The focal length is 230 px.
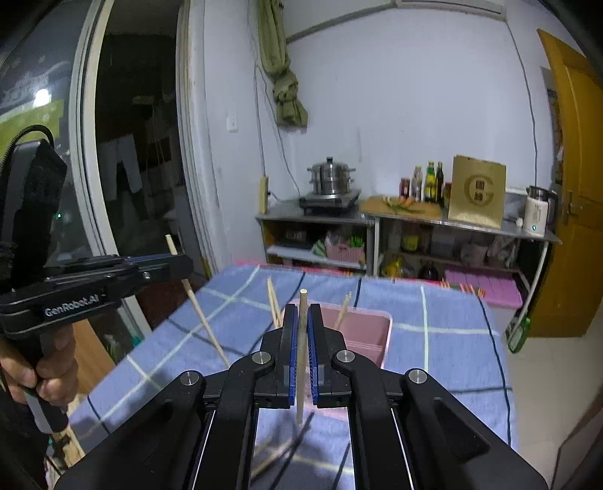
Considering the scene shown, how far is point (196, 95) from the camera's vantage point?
37.31 inches

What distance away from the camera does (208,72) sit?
901 mm

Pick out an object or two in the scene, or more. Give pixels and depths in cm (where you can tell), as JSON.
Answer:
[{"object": "pink caddy", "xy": [368, 332], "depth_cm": 31.1}, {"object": "upright chopstick", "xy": [302, 351]}]

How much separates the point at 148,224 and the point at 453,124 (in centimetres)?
386.9

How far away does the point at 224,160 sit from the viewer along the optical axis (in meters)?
1.176

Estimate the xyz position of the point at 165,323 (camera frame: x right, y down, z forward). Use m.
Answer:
(-0.350, 0.182, 0.511)

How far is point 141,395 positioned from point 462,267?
1663 millimetres

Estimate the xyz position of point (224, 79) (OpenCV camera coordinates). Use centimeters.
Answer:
(-43.6, -99.7, 100.5)

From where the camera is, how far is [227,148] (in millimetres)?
1169

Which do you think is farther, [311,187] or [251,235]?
[311,187]

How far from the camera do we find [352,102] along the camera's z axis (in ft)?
4.347

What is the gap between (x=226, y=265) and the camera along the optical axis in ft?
4.514

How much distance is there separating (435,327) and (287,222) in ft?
4.150

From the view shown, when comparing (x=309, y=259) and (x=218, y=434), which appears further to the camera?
(x=309, y=259)

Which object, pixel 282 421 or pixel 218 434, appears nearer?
pixel 218 434

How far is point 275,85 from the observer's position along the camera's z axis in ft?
4.456

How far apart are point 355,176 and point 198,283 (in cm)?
163.1

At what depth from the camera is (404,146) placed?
1.292m
